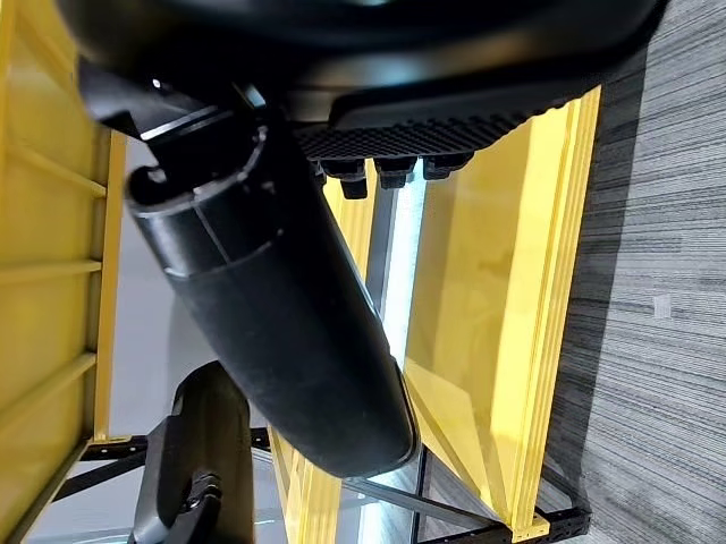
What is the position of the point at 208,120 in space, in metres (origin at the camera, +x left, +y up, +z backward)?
(0.023, 0.024, -0.051)

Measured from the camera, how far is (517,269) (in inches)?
25.63

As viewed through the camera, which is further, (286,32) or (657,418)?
(657,418)

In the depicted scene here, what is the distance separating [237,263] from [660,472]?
80.7cm

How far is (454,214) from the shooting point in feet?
2.91

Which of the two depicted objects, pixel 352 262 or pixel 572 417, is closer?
pixel 352 262

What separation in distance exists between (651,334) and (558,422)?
271 millimetres

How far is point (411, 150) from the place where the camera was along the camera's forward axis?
8.1cm

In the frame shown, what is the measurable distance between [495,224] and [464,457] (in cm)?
50.3

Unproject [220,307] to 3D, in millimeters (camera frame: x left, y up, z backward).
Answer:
(25, -5, -60)

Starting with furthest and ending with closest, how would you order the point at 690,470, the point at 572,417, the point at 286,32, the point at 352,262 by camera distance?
the point at 572,417
the point at 690,470
the point at 352,262
the point at 286,32

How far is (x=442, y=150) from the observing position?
0.270 feet

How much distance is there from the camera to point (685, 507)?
53.6cm

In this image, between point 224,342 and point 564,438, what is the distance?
0.88 metres

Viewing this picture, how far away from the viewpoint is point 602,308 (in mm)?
695

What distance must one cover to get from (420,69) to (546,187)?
25.73 inches

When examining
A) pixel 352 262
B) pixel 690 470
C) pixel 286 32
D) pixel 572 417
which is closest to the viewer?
pixel 286 32

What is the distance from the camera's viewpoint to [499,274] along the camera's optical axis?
70.0 cm

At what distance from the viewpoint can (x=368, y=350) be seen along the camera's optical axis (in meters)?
0.08

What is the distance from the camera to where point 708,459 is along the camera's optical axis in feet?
1.70

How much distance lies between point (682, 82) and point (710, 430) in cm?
59.0

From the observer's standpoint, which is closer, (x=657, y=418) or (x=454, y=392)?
(x=657, y=418)

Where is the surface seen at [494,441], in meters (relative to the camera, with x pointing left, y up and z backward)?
(-0.256, -0.312, -0.668)
